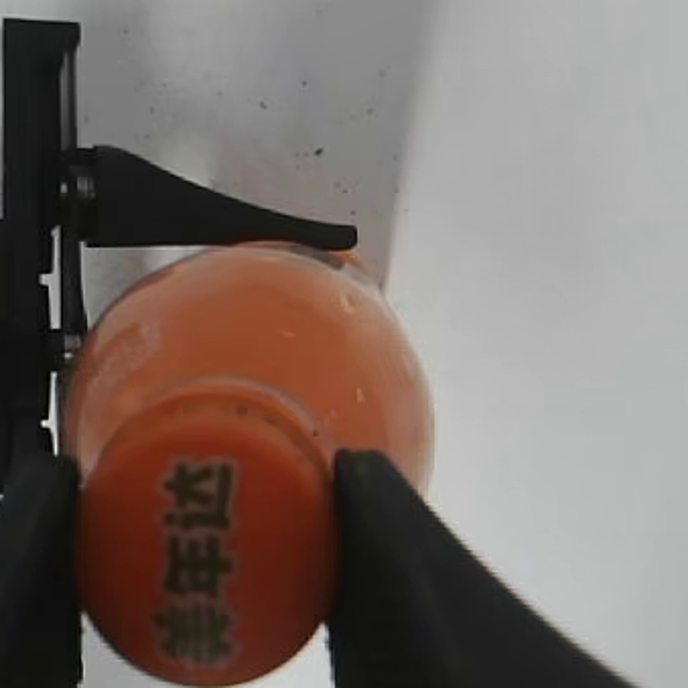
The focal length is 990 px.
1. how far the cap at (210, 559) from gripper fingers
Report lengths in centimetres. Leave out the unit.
0.5
